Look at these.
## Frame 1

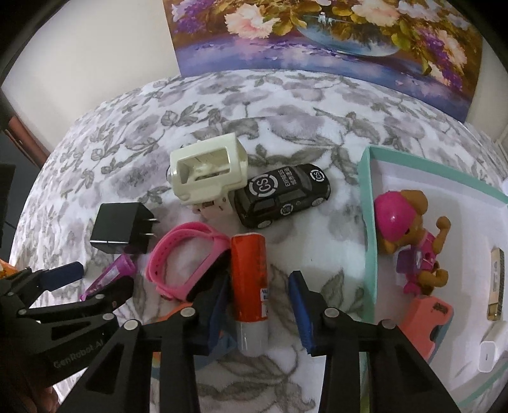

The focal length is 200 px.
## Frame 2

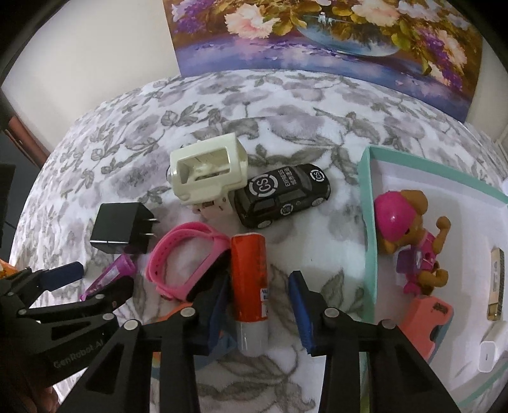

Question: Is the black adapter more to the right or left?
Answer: Left.

